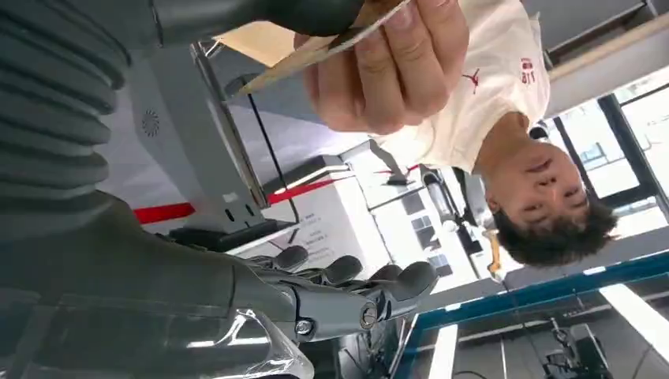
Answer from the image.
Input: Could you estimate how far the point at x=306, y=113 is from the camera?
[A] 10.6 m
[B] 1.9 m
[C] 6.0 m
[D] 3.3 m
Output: [D] 3.3 m
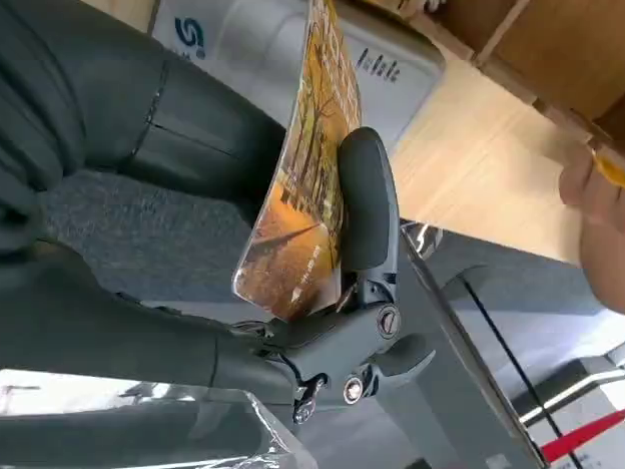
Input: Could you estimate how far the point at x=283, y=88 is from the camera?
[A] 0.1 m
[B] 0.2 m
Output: [B] 0.2 m
